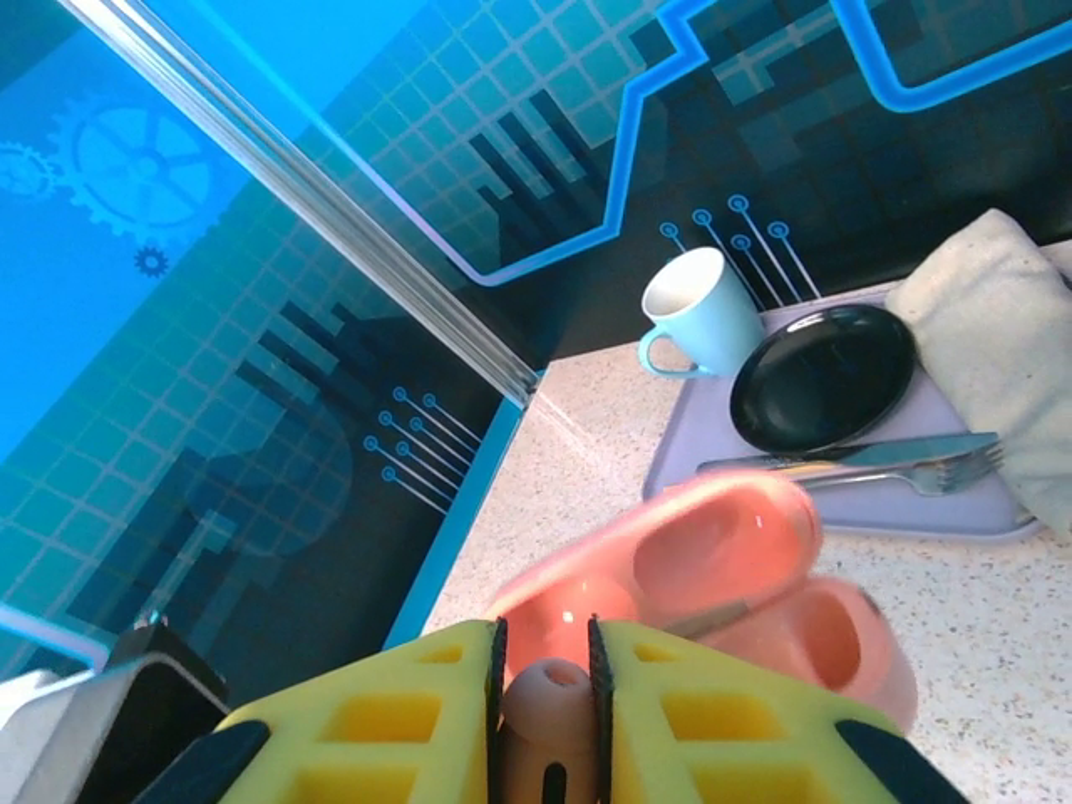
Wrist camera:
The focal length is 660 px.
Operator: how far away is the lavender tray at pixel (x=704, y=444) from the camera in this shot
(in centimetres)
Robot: Roughly 59 centimetres from the viewpoint.
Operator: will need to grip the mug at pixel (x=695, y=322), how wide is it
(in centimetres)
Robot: Around 10 centimetres across.
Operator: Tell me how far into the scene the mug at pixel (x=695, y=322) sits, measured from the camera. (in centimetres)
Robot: I'd say 56 centimetres.
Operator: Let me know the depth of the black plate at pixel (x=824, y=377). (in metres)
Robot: It's 0.53 metres away.
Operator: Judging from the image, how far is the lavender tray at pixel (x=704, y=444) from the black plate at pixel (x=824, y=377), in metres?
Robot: I get 0.12 metres.
